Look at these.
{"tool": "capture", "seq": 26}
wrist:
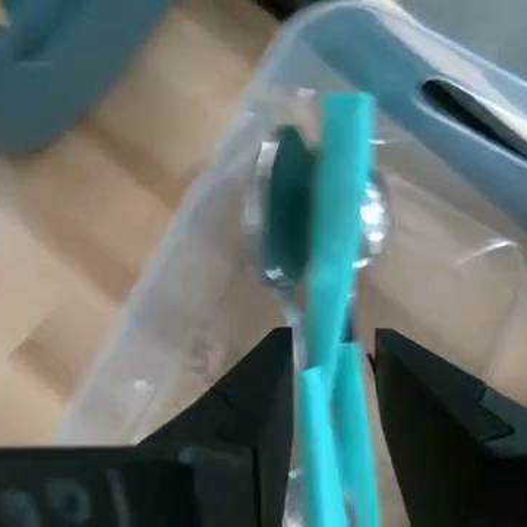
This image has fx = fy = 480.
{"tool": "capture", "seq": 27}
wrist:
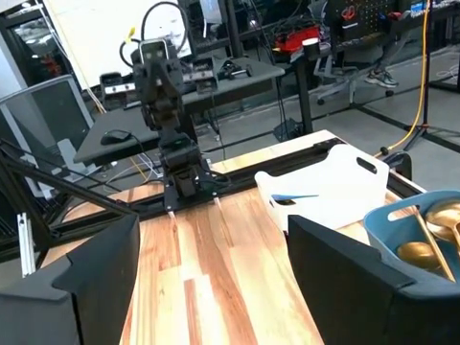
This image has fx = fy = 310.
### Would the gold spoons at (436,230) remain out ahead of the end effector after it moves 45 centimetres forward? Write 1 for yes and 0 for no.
0

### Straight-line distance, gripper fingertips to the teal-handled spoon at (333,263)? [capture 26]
5.7 centimetres

